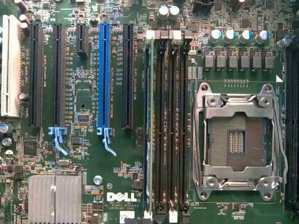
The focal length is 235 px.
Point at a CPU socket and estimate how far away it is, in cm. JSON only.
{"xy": [236, 141], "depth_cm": 20.5}
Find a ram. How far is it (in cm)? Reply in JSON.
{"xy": [148, 127], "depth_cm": 19.4}
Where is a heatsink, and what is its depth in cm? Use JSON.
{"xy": [54, 198], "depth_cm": 20.2}
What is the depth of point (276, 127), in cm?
20.5
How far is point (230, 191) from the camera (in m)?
0.206
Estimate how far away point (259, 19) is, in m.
0.207
